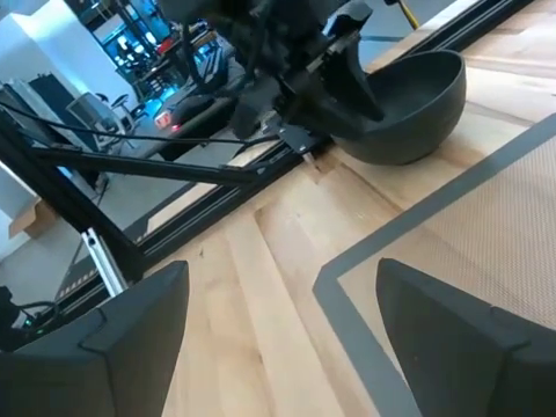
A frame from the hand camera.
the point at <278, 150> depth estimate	58.9 centimeters.
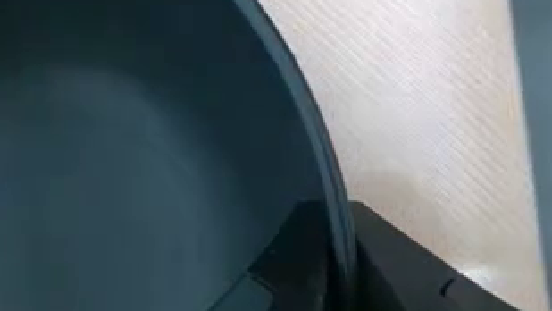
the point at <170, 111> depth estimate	13.8 centimeters.
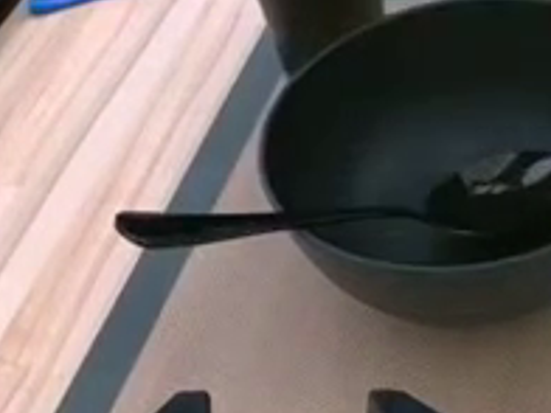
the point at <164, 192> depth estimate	47.3 centimeters.
